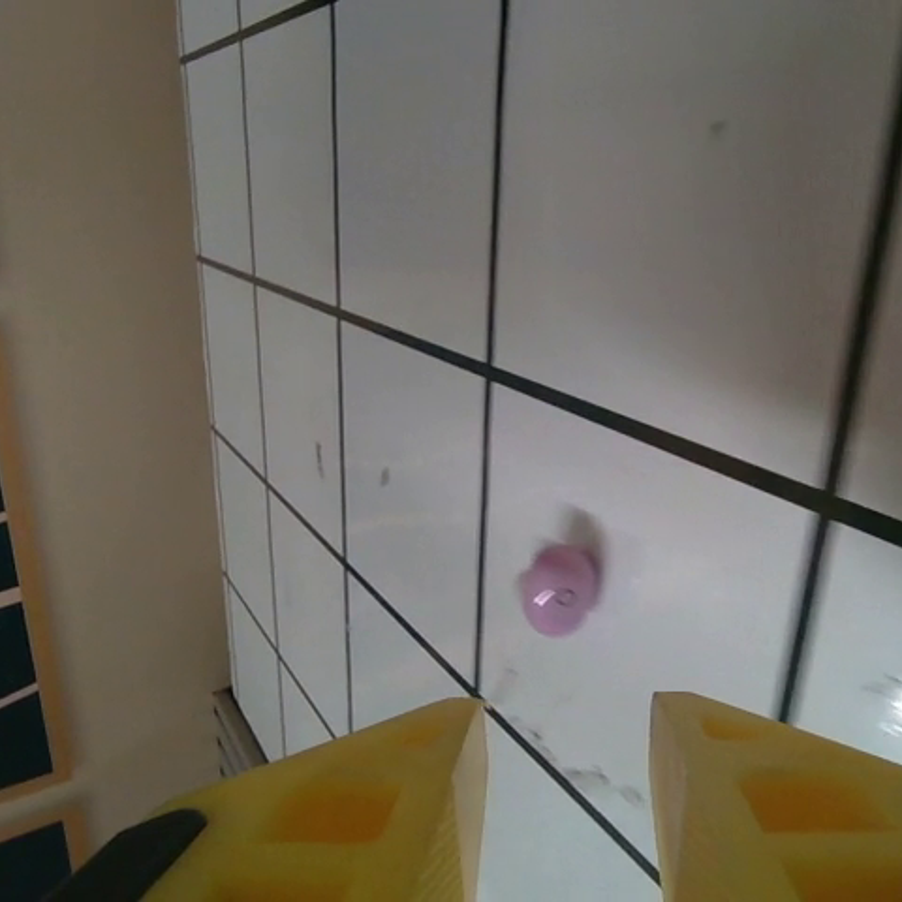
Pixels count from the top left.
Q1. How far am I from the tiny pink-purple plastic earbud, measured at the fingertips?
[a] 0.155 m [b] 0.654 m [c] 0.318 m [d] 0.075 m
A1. d

